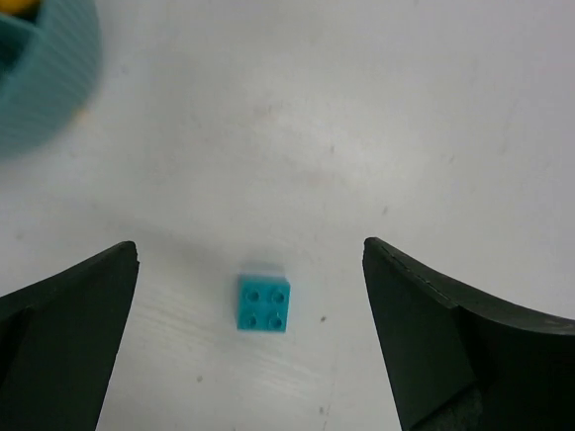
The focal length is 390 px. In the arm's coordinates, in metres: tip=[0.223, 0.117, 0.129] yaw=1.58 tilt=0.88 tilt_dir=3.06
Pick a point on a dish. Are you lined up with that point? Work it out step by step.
Dish: pixel (35, 105)
Spot straight below the gripper: (239, 225)
Error right in the picture ≈ -0.092 m
Error up in the picture ≈ 0.061 m
Picture right, in the arm's axes = (cos(yaw), sin(yaw)) = (cos(1.58), sin(1.58)) = (-0.009, 1.000)
Picture up, in the arm's axes = (-sin(yaw), cos(yaw)) = (-1.000, -0.009)
Move = error right × picture right + error up × picture up = -0.092 × (-0.009, 1.000) + 0.061 × (-1.000, -0.009) = (-0.060, -0.093) m
New position = tip + move = (0.223, 0.117) + (-0.060, -0.093) = (0.163, 0.024) m
Length of the move = √((-0.060)² + (-0.093)²) = 0.111 m
Lined up (within 0.02 m)? 0.111 ≥ 0.02, so no
